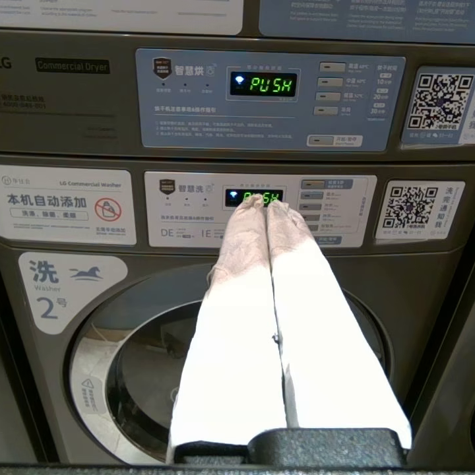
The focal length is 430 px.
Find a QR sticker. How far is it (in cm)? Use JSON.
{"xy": [443, 90], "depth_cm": 47.1}
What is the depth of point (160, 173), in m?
0.500
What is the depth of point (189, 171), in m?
0.502
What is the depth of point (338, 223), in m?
0.545
